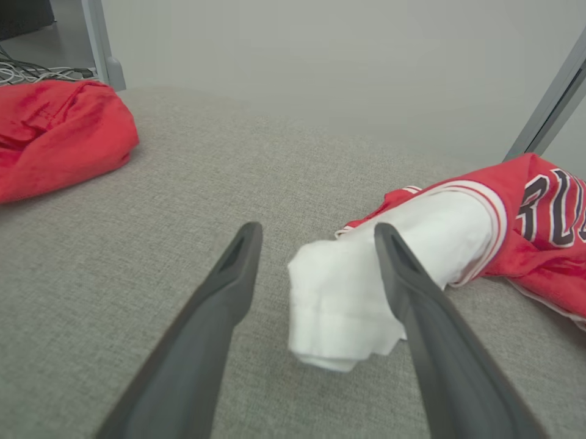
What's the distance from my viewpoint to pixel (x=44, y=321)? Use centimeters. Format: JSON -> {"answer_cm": 15.8}
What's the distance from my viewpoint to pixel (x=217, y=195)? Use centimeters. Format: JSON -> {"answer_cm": 23.2}
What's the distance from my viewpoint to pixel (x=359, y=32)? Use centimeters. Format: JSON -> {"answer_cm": 54.3}
